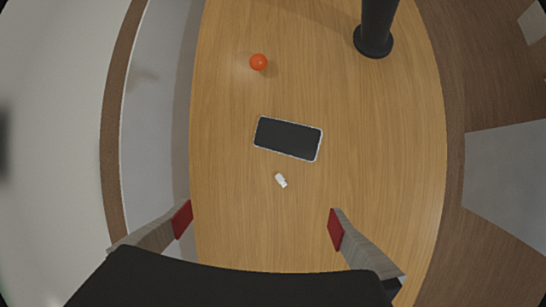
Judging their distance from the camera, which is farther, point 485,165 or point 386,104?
point 485,165

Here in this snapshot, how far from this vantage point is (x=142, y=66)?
0.573 metres

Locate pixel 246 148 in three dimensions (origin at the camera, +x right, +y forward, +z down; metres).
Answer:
(-0.063, 0.443, -0.011)

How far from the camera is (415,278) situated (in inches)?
11.15

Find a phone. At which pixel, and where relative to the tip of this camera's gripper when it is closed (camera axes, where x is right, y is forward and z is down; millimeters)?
[288,138], offset (42, 275, -72)

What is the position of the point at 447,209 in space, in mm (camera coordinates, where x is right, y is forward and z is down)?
(1204, 882, 385)

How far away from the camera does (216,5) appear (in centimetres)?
49.2

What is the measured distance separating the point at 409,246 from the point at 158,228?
0.442 meters

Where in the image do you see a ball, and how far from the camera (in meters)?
(258, 61), 0.387 meters

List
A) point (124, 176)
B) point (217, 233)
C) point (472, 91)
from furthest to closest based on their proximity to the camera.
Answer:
point (472, 91), point (124, 176), point (217, 233)

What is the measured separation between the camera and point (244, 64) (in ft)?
1.460

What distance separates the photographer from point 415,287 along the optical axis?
0.918ft

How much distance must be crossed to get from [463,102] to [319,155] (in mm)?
1365

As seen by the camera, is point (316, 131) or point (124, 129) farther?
point (124, 129)

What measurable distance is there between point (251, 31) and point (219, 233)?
0.556m

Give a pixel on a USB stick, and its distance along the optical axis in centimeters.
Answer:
[281,180], 40.3 centimeters

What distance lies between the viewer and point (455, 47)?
793 mm

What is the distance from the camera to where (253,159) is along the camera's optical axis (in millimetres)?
436

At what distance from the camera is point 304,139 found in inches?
15.03

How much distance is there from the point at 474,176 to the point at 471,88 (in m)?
0.647
